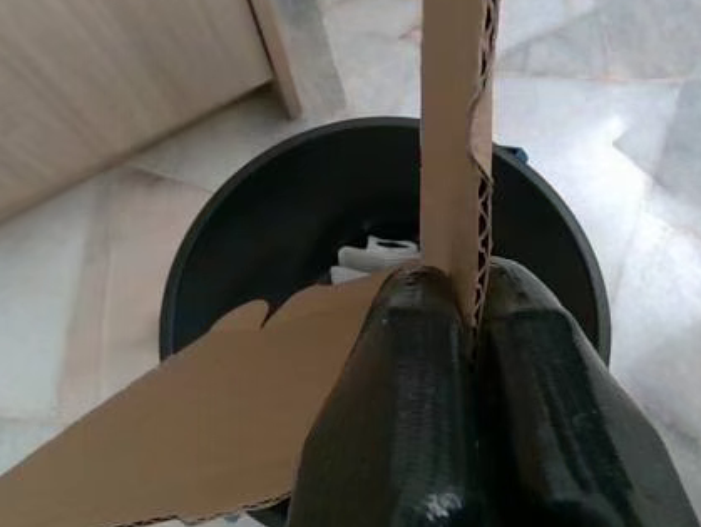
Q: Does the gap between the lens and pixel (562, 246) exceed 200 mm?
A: yes
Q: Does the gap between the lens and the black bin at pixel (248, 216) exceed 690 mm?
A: no
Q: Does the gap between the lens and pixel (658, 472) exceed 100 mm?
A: no
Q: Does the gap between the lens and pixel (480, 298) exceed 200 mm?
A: no
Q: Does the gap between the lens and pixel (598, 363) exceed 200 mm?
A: no
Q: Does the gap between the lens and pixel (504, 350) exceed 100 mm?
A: no
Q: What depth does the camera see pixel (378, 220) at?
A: around 607 mm
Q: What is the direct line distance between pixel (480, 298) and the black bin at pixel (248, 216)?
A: around 442 mm
